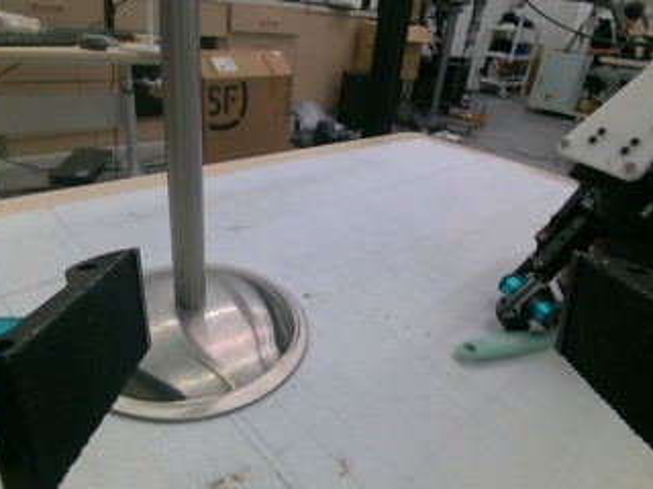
point (205, 292) depth estimate	287 mm
point (221, 200) distance to camera	467 mm
camera depth of point (541, 188)	631 mm
Distance (point (541, 188), point (103, 390))	661 mm
depth reading for point (103, 390)	74 mm
